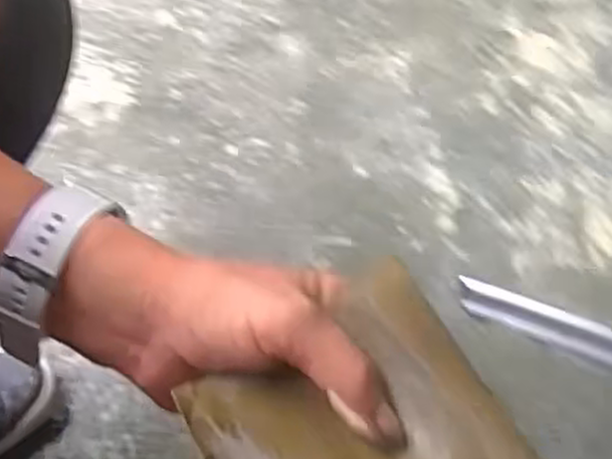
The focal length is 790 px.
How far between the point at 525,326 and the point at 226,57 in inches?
23.32

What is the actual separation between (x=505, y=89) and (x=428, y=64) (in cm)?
10.1

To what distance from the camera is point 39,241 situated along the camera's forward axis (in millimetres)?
322

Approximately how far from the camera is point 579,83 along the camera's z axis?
3.292ft

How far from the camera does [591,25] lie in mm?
1078

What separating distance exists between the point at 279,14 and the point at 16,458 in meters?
0.654

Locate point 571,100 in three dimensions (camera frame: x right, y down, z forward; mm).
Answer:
(332, -161, 991)

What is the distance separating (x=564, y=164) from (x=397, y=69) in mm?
240

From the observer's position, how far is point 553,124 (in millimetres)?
965

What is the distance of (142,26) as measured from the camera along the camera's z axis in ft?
3.392

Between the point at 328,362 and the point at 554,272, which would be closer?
the point at 328,362

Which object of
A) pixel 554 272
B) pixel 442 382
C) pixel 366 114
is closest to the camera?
pixel 442 382

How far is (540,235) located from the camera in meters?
0.858

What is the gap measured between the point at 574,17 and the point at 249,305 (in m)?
0.931

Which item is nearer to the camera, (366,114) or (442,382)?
(442,382)

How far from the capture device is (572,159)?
0.931 m

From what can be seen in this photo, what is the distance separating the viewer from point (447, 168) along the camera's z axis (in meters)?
0.908

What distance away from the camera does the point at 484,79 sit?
3.277ft

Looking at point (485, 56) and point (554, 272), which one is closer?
point (554, 272)

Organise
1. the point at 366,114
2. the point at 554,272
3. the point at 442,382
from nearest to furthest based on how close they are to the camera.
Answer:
the point at 442,382, the point at 554,272, the point at 366,114

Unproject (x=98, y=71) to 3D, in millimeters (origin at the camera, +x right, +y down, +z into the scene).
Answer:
(-256, -194, 983)

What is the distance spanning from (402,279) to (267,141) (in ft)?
2.112

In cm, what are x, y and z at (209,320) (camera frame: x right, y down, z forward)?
(-3.8, 3.6, 31.0)
